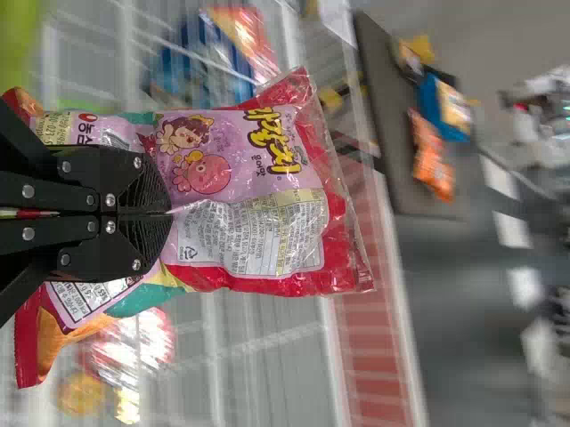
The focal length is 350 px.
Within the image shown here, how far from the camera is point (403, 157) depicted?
121.3cm

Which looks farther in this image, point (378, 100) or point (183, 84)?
point (378, 100)

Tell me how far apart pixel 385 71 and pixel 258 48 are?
2.980 feet

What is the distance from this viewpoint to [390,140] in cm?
116.7

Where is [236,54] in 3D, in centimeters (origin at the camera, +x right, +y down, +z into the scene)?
(-7.3, -22.0, 48.8)

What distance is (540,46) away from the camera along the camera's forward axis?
1.66 metres

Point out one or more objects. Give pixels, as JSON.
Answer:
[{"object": "pink bag", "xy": [241, 178]}]

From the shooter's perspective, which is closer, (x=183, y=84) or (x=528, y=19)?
(x=183, y=84)

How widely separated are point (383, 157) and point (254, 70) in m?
0.73

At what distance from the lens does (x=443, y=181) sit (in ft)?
4.35

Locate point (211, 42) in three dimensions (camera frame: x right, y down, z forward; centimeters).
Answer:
(-10.7, -23.6, 48.4)

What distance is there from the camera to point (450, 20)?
1.56m

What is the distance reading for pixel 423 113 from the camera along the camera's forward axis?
1.48 meters

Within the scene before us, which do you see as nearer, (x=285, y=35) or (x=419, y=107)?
(x=285, y=35)

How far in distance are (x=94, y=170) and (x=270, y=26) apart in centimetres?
49.5

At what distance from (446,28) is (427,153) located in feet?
2.37

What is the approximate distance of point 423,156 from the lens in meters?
1.27

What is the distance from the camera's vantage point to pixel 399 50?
4.520 feet
